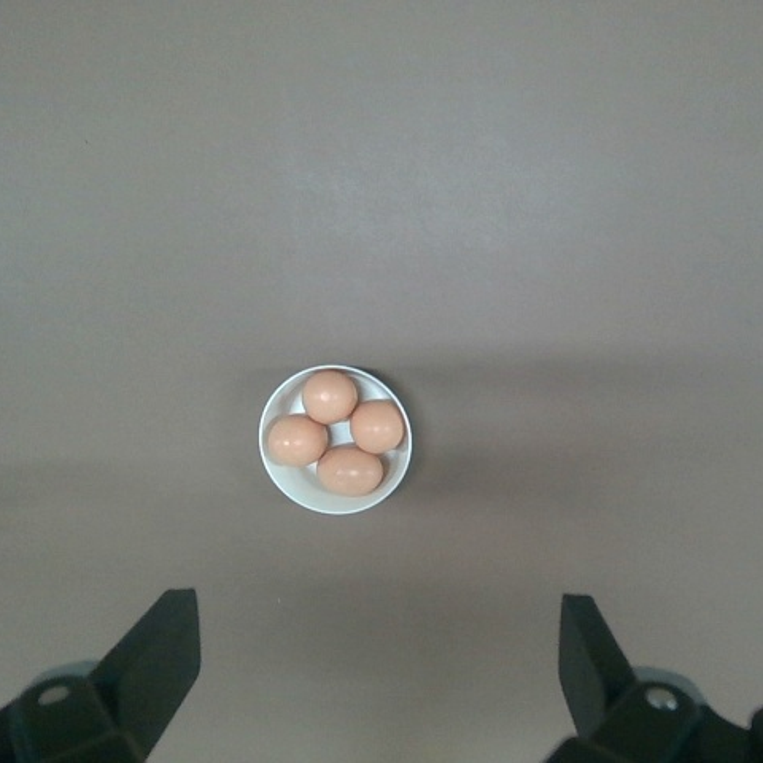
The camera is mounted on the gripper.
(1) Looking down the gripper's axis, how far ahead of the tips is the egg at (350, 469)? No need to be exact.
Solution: Estimated 31 centimeters.
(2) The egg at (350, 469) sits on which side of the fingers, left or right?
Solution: For the egg at (350, 469), it's left.
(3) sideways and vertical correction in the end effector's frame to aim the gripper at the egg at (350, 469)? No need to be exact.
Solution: Shift 5 centimeters to the left and 4 centimeters down.
